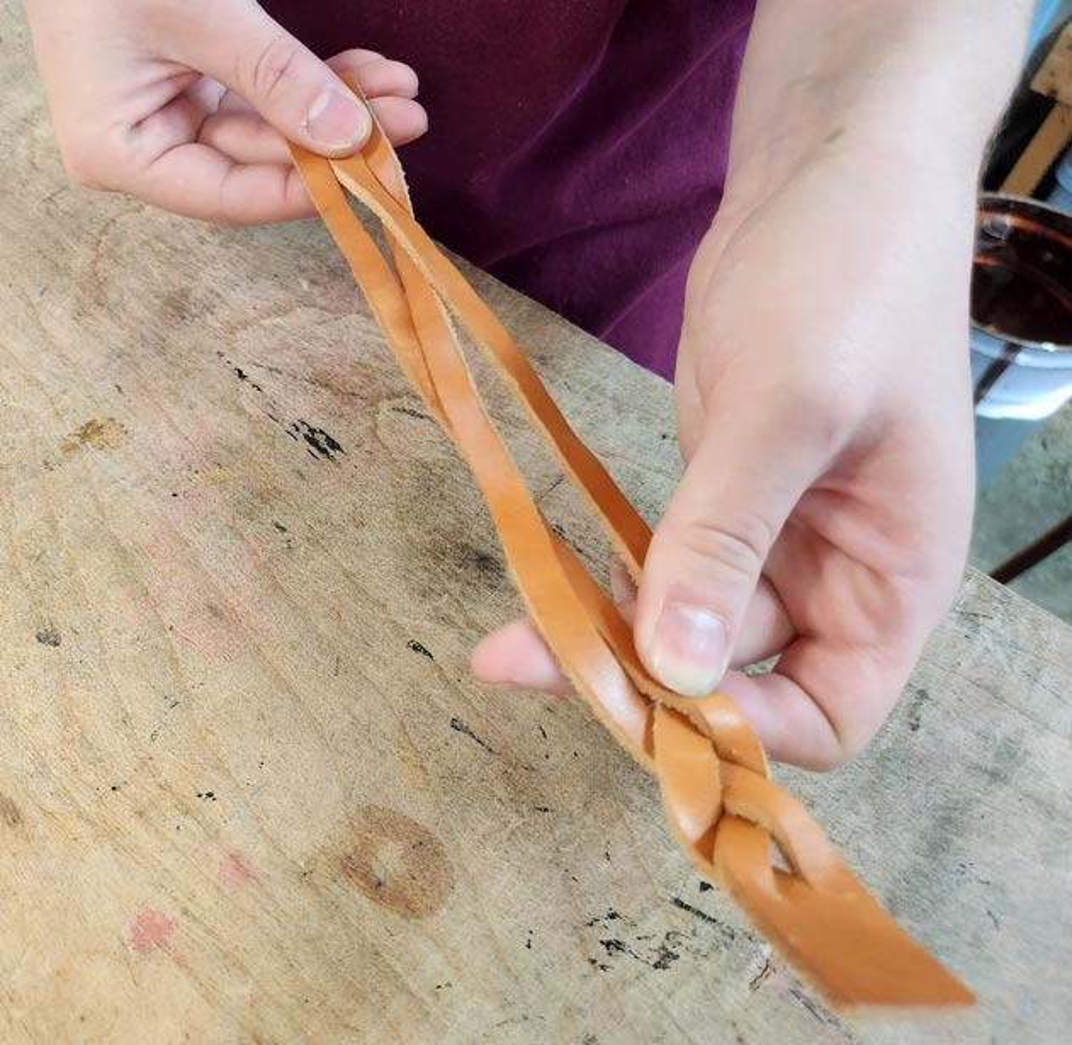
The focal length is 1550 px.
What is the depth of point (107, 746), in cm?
34.1
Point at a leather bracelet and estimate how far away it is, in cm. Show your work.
Pixel: (597, 631)
Endpoints: (298, 148), (868, 1005)
Size in the image = sqrt((868 - 298)**2 + (1005 - 148)**2) = 1029 px
True size ~ 20.5 cm
Distance = focal length * true size / size in the image = 1550 * 20.5 / 1029 = 30.9 cm
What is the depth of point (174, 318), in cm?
41.1
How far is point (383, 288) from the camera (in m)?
0.388
